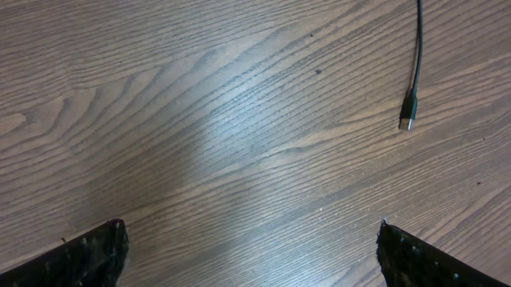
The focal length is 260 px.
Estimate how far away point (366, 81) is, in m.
0.299
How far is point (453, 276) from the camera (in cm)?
6.1
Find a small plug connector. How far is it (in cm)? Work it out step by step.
Pixel: (409, 110)
Edges: (405, 129), (412, 91)
Size in the image = √((412 − 405)² + (129 − 91)²) = 39 px
Actual size ≈ 4.7 cm
Distance = focal length × actual size ÷ size in the image = 260 × 4.7 ÷ 39 = 31.3 cm
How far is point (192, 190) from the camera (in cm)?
26.6
